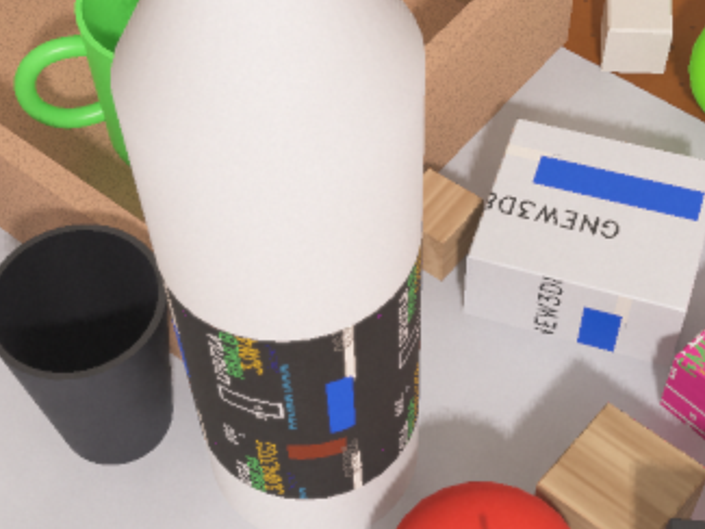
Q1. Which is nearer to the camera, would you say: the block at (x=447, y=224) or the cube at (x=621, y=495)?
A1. the cube

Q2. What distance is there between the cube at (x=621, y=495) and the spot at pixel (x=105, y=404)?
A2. 19.6 centimeters

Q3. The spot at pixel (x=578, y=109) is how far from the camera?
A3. 66.8 centimeters

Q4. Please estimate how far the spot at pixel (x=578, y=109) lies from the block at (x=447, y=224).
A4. 11.6 centimeters

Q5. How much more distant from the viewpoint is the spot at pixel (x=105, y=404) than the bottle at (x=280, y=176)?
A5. 15.8 centimeters

